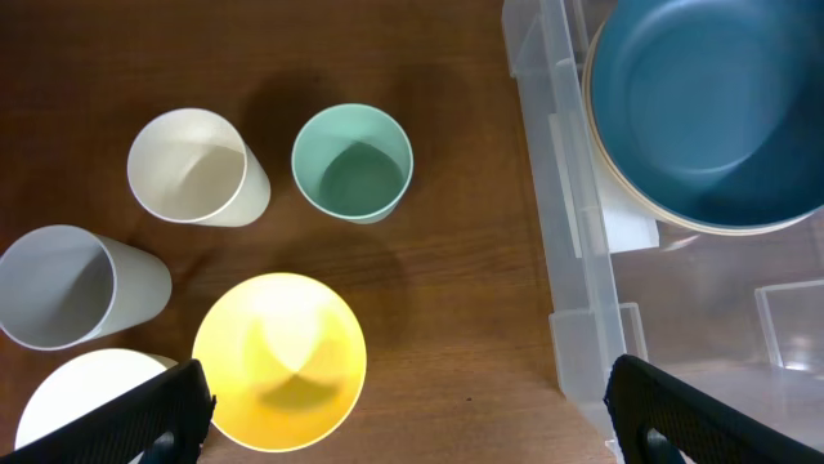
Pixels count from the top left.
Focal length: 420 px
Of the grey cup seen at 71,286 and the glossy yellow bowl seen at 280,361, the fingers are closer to the glossy yellow bowl.
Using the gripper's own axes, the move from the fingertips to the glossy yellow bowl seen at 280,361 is 0.105m to the left, 0.164m down and 0.180m forward.
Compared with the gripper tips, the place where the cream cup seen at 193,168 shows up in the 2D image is higher.
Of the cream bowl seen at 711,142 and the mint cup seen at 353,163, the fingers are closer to the mint cup.
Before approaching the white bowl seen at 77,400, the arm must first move 0.241m to the left and 0.167m down.
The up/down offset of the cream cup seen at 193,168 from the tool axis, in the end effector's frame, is 0.025m down.
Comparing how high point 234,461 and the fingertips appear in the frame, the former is lower.
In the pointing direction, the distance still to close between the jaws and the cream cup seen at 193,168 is 0.243m.
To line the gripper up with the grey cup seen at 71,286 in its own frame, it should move 0.254m to the left and 0.099m down.
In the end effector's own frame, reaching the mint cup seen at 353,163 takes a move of 0.050m to the left, 0.030m down and 0.270m forward.
